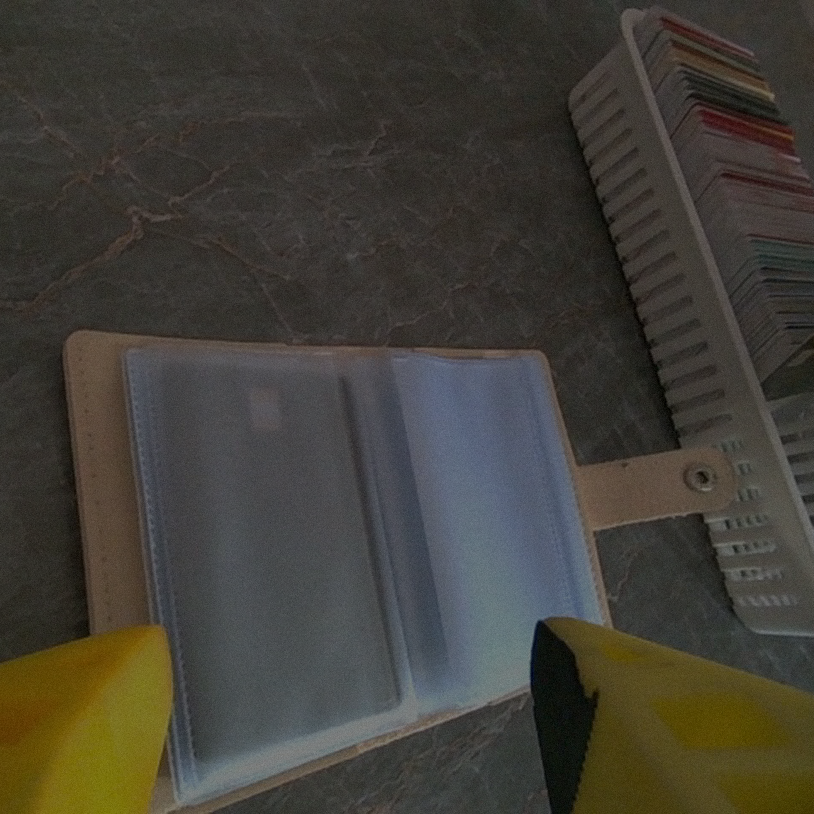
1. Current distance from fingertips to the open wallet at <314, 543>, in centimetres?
Around 6.7 cm
